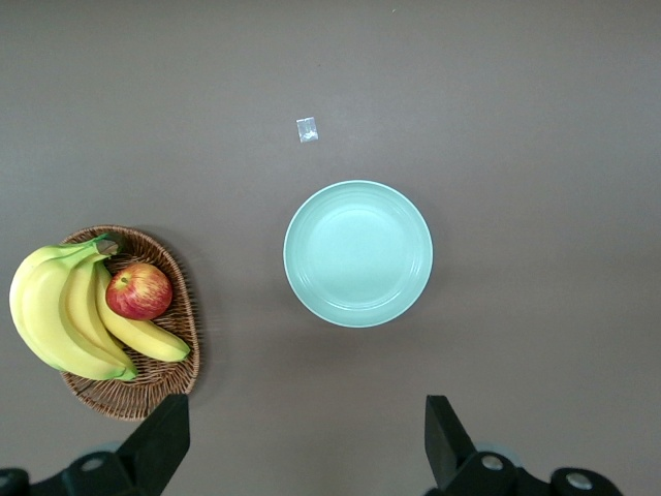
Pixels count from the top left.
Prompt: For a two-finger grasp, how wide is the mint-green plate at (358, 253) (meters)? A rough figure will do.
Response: Approx. 0.20 m

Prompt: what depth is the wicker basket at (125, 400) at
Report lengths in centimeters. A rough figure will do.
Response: Approx. 58 cm

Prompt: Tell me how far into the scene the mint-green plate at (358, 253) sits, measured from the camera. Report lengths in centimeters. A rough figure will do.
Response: Approx. 55 cm

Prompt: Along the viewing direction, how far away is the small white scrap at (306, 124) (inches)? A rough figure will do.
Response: Approx. 21 in

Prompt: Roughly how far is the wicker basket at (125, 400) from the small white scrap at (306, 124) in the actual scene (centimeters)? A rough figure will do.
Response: Approx. 47 cm

